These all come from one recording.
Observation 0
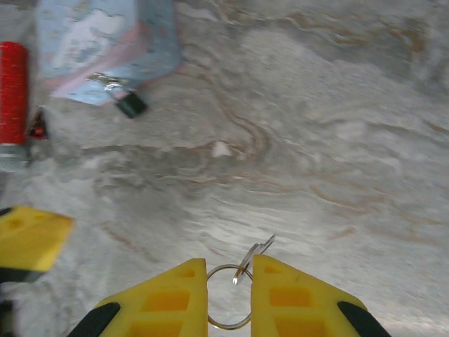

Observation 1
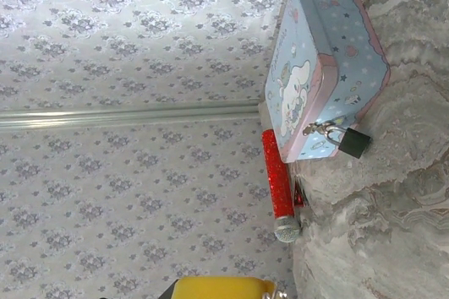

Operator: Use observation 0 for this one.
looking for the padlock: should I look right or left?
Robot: Left.
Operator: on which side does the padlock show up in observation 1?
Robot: Right.
